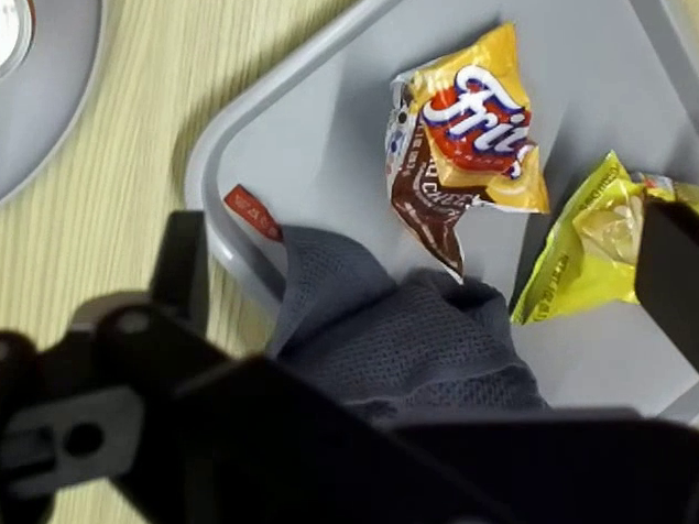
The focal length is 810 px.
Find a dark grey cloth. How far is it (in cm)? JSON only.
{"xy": [400, 346], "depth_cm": 45.1}
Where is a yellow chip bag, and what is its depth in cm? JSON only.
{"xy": [586, 265], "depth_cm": 48.4}
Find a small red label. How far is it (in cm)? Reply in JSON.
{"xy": [243, 203], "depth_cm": 45.8}
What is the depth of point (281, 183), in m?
0.464
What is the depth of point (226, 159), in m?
0.452
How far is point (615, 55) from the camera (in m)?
0.492
